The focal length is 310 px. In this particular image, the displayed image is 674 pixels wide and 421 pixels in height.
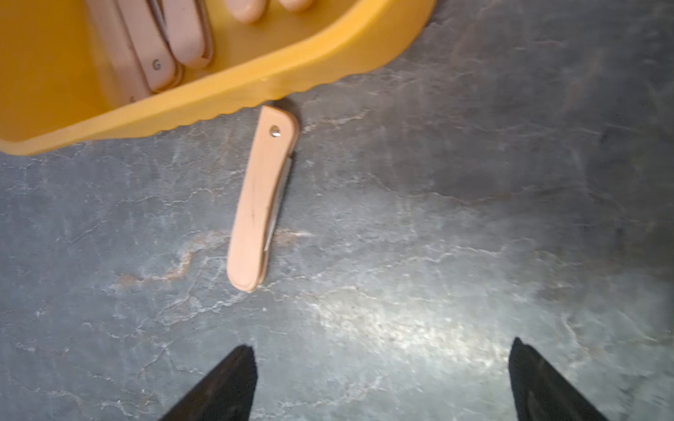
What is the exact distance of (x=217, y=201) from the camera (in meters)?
0.202

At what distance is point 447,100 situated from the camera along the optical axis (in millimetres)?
132

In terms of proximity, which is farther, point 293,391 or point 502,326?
point 293,391

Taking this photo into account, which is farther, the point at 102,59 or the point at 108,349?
the point at 108,349

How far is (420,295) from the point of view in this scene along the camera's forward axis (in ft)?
0.499

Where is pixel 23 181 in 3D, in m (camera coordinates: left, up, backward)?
(0.256, 0.024, -0.294)

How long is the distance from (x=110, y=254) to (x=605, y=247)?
30.9 cm

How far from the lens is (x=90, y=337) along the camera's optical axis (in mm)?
285

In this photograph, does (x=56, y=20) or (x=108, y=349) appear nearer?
(x=56, y=20)

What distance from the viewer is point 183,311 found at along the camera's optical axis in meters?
0.230

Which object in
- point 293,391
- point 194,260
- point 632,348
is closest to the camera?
point 632,348

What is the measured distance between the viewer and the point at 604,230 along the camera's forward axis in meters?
0.112

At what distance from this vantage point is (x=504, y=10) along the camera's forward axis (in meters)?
0.116

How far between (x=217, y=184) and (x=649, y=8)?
0.719ft

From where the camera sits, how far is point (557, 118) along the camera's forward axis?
0.114 metres

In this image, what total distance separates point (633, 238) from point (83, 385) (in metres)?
0.396

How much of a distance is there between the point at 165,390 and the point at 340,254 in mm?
179

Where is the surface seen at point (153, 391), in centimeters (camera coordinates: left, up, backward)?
(13.2, -12.4, -25.8)

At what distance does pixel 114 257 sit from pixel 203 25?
0.568 ft

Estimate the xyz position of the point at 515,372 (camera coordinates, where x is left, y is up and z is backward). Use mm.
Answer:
(-56, -47, -94)

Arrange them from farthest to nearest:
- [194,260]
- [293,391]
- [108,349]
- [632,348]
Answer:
[108,349] → [194,260] → [293,391] → [632,348]

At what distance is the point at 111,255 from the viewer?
0.842 ft

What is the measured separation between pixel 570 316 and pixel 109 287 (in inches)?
11.94
